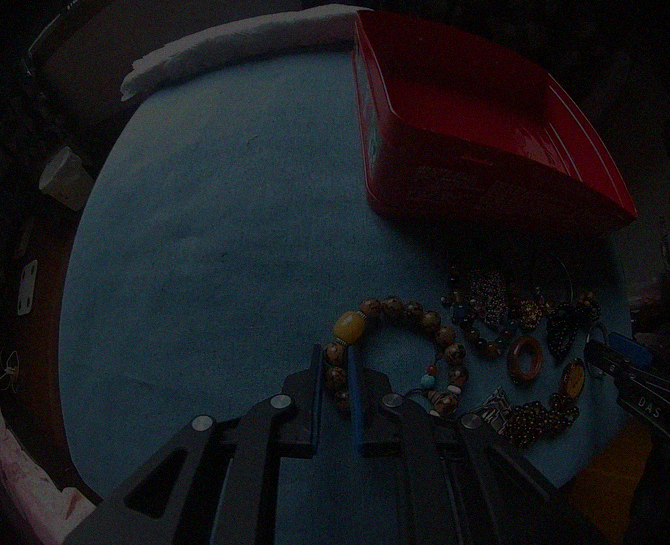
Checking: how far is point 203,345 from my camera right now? approximately 12.4 cm
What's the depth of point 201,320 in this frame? approximately 12.7 cm
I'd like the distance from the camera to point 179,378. approximately 11.7 cm
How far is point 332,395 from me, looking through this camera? approximately 11.9 cm
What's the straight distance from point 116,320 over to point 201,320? approximately 7.2 cm
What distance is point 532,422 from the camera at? approximately 10.3 cm
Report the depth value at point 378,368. approximately 12.4 cm
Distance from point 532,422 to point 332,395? approximately 12.4 cm
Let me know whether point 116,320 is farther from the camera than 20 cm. no
